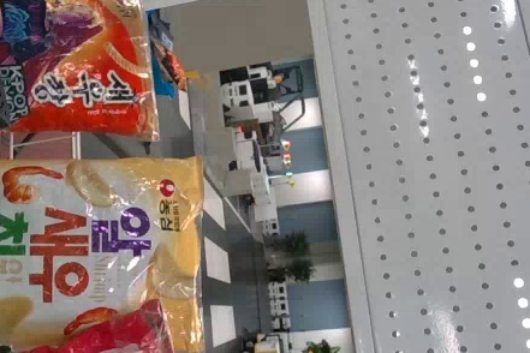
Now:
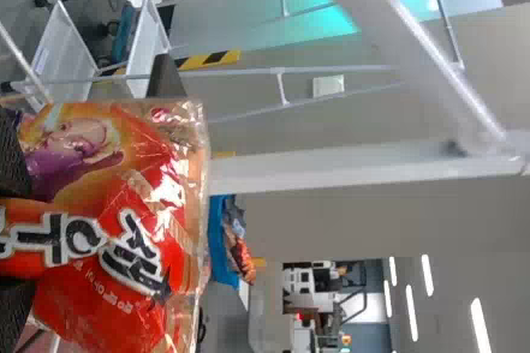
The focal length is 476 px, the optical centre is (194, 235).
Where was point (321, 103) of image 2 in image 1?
out of view
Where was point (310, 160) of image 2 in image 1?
out of view
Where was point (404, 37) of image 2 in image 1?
out of view
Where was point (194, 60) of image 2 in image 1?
out of view
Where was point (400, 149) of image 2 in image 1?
out of view
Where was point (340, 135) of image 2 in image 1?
out of view
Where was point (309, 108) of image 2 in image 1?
out of view
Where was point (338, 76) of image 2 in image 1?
out of view
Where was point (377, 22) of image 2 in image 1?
out of view
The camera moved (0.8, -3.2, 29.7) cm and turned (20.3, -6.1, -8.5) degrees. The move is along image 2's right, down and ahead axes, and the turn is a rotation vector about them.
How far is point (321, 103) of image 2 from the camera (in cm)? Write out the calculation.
In image 1: out of view, so can't triangulate
Depth by eye ≈ 181.8 cm
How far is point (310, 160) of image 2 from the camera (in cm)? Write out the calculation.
In image 1: out of view, so can't triangulate
Depth by eye ≈ 24.5 cm
